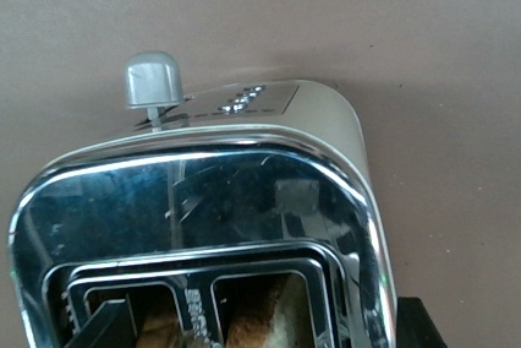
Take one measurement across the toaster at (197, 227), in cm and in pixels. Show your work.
Actual size ≈ 14.2 cm
Opposite edges: (23, 194), (389, 264)
Apparent size = √((389 - 23)² + (264 - 194)²) = 373 px
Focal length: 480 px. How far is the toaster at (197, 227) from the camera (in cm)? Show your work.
Depth = focal length × actual size / apparent size = 480 × 14.2 / 373 = 18.3 cm
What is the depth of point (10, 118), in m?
0.36
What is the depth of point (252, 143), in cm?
17.0
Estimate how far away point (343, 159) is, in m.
0.17
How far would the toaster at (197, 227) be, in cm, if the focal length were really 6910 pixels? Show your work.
Depth = focal length × actual size / apparent size = 6910 × 14.2 / 373 = 263.1 cm
